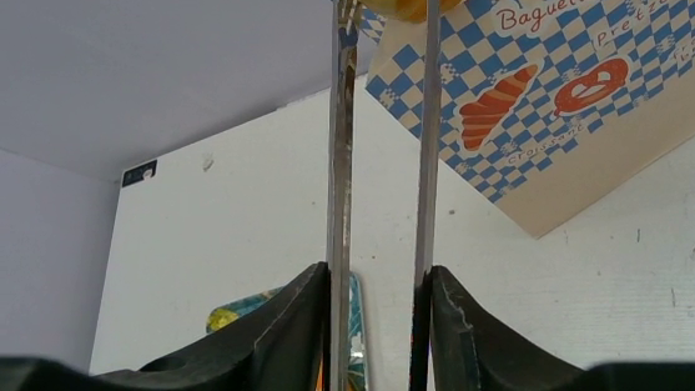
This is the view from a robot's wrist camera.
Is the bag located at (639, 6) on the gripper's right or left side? right
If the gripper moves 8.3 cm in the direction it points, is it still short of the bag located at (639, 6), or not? yes
